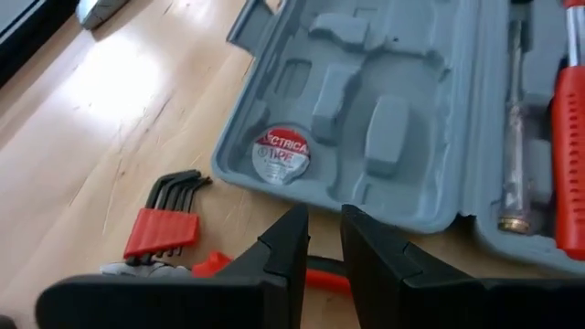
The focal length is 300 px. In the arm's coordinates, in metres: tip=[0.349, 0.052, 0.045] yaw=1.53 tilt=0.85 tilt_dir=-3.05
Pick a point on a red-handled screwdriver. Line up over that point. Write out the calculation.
Red-handled screwdriver: pixel (569, 92)
Spot straight below the gripper: (329, 250)
Gap right in the picture ≈ 0.130 m
Gap up in the picture ≈ 0.071 m
Picture right, in the arm's axes = (cos(yaw), sin(yaw)) = (cos(1.53), sin(1.53)) = (0.041, 0.999)
Picture up, in the arm's axes = (-sin(yaw), cos(yaw)) = (-0.999, 0.041)
Move = gap right × picture right + gap up × picture up = 0.130 × (0.041, 0.999) + 0.071 × (-0.999, 0.041) = (-0.066, 0.133) m
Goal = tip + move = (0.349, 0.052) + (-0.066, 0.133) = (0.283, 0.185) m
Length of the move = √((-0.066)² + 0.133²) = 0.148 m
Lined up before the move (within 0.02 m)? 0.148 ≥ 0.02, so no
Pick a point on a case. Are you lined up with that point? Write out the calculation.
Case: pixel (378, 74)
Spot straight below the gripper: (329, 250)
Gap right in the picture ≈ 0.039 m
Gap up in the picture ≈ 0.108 m
Picture right, in the arm's axes = (cos(yaw), sin(yaw)) = (cos(1.53), sin(1.53)) = (0.041, 0.999)
Picture up, in the arm's axes = (-sin(yaw), cos(yaw)) = (-0.999, 0.041)
Move = gap right × picture right + gap up × picture up = 0.039 × (0.041, 0.999) + 0.108 × (-0.999, 0.041) = (-0.106, 0.043) m
Goal = tip + move = (0.349, 0.052) + (-0.106, 0.043) = (0.243, 0.095) m
Length of the move = √((-0.106)² + 0.043²) = 0.114 m
Lined up (within 0.02 m)? 0.114 ≥ 0.02, so no
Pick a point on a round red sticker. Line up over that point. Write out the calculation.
Round red sticker: pixel (281, 156)
Spot straight below the gripper: (329, 250)
Gap right in the picture ≈ -0.024 m
Gap up in the picture ≈ 0.049 m
Picture right, in the arm's axes = (cos(yaw), sin(yaw)) = (cos(1.53), sin(1.53)) = (0.041, 0.999)
Picture up, in the arm's axes = (-sin(yaw), cos(yaw)) = (-0.999, 0.041)
Move = gap right × picture right + gap up × picture up = -0.024 × (0.041, 0.999) + 0.049 × (-0.999, 0.041) = (-0.050, -0.022) m
Goal = tip + move = (0.349, 0.052) + (-0.050, -0.022) = (0.299, 0.030) m
Length of the move = √((-0.050)² + (-0.022)²) = 0.055 m
Lined up before the move (within 0.02 m)? 0.055 ≥ 0.02, so no
